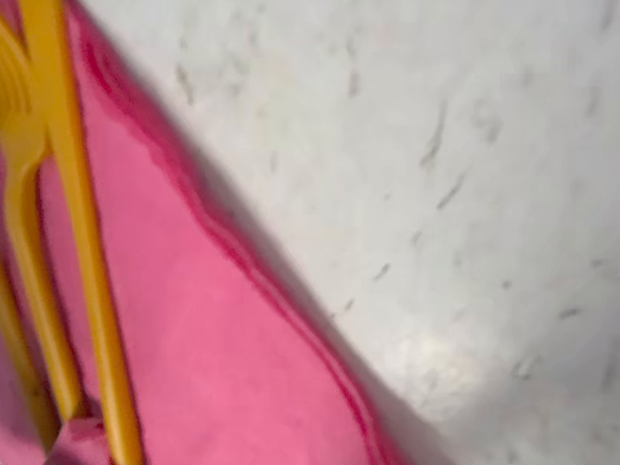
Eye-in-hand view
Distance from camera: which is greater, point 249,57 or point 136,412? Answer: Point 136,412
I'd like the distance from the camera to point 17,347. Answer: Approx. 18.2 cm
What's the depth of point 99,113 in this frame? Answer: Approx. 11.9 cm
